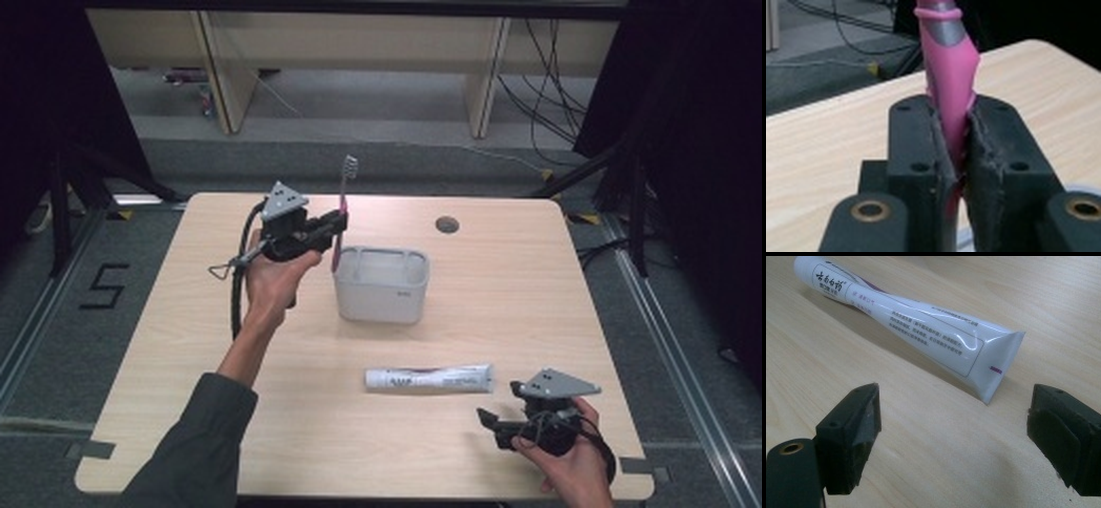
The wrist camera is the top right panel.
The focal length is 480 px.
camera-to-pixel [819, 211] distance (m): 0.35
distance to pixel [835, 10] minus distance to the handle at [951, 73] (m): 1.98
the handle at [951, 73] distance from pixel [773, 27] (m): 1.75
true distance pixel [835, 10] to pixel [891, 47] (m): 0.37
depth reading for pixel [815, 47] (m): 1.83
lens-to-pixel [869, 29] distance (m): 2.00
